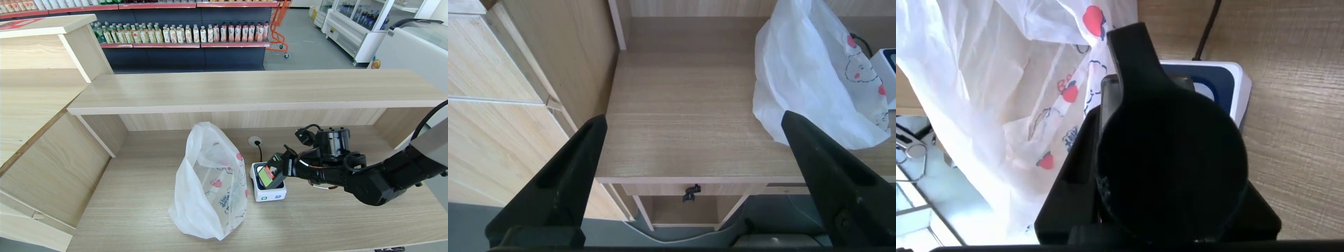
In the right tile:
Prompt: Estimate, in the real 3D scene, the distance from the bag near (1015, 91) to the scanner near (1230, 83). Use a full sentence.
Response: The segment joining the bag near (1015, 91) and the scanner near (1230, 83) has a length of 32.7 cm.

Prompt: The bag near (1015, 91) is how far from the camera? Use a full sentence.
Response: From the viewpoint of this photo, the bag near (1015, 91) is 36.8 cm away.

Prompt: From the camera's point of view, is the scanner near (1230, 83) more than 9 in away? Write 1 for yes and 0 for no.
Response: 0

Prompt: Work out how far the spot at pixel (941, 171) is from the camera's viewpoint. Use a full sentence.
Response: The estimated depth of the spot at pixel (941, 171) from the camera is 219.4 cm.

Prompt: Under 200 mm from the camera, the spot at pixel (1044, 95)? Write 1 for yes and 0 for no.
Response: 0

